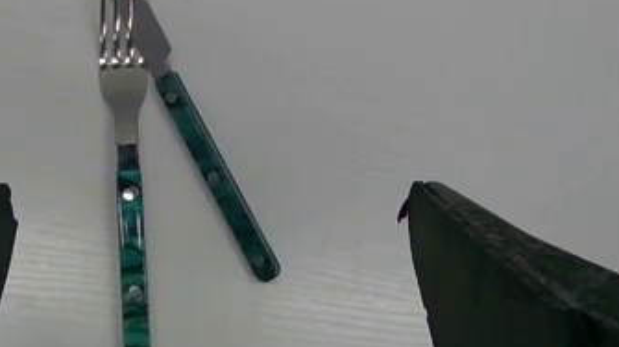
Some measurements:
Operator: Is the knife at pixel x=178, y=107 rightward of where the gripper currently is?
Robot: nope
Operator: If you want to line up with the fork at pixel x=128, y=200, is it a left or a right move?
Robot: Left, that's it.
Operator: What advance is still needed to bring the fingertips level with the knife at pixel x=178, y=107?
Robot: Looks like 0.15 m.
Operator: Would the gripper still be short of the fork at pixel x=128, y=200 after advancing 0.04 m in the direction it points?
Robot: yep
